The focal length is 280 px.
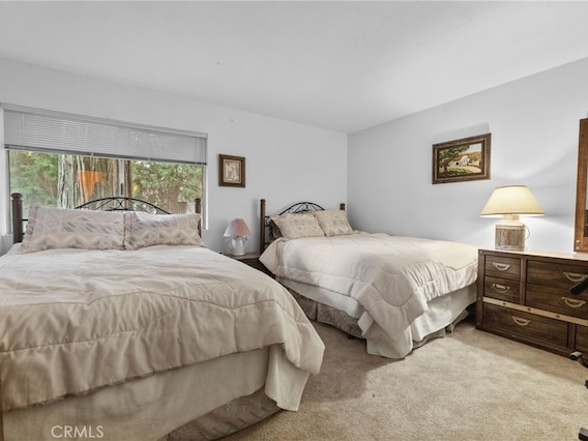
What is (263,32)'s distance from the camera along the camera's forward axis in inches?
79.2

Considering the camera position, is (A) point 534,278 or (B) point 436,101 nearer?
(A) point 534,278

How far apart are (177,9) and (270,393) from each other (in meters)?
2.28

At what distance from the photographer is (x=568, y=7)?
5.66ft

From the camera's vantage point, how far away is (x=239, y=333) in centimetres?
126

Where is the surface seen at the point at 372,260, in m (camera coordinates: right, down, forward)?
(0.59, 0.30, 2.13)

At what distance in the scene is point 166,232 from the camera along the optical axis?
2551mm

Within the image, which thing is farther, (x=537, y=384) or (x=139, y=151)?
(x=139, y=151)

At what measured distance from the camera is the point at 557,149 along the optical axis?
2.45 meters

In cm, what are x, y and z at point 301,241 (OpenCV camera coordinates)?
(9, 23, 304)

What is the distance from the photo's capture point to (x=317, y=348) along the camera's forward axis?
1444mm

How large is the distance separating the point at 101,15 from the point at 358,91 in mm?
2224

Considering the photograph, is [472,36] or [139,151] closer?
[472,36]

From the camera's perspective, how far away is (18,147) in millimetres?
2512

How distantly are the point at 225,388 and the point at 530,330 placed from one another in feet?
7.69

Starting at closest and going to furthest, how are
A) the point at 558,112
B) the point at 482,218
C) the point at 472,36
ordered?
the point at 472,36, the point at 558,112, the point at 482,218

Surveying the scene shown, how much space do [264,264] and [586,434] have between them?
2.60m

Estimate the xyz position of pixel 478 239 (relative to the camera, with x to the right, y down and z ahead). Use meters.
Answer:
(1.97, 0.21, 2.96)

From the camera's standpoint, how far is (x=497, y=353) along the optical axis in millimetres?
2045

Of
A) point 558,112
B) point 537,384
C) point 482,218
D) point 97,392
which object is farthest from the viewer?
point 482,218

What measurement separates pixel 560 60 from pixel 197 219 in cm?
352

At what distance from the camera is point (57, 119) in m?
2.65

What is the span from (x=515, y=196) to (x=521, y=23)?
52.0 inches
